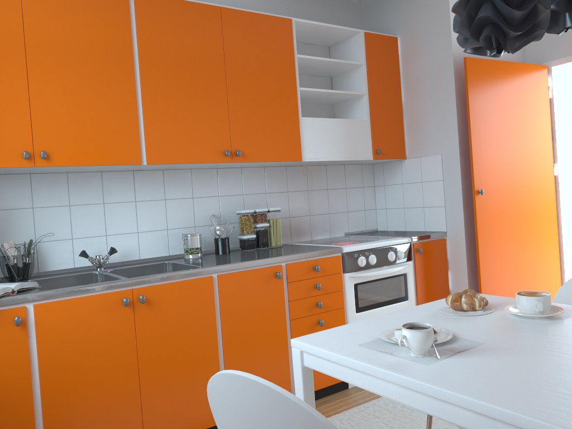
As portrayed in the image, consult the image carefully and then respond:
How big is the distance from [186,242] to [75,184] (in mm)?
701

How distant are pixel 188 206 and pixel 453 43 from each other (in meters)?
2.10

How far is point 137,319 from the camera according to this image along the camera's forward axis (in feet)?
7.46

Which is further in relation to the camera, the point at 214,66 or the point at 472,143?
the point at 472,143

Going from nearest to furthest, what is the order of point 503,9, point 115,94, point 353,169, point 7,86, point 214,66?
1. point 503,9
2. point 7,86
3. point 115,94
4. point 214,66
5. point 353,169

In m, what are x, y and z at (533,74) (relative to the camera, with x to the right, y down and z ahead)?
(1.91, -0.98, 3.61)

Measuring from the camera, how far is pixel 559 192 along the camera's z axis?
146 inches

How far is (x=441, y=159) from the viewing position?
3.50 metres

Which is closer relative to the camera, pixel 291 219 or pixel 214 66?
pixel 214 66

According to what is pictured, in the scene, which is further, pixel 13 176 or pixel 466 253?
pixel 466 253

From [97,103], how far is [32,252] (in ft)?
2.77

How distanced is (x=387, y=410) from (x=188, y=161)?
1734mm

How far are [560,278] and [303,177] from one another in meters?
2.07

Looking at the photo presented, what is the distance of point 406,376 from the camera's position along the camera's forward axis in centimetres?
107

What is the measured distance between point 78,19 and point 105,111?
1.54 ft

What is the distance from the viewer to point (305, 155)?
3.24 meters

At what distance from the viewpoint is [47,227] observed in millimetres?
2693

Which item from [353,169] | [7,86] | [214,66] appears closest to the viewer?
[7,86]

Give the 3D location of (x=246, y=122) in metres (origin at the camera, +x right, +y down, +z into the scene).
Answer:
(-0.15, -0.52, 2.99)

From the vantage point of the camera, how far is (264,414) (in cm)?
87

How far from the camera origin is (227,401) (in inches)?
37.8

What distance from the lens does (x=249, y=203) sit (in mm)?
3403

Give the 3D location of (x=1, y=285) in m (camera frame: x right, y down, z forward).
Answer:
(-1.13, 0.32, 2.09)
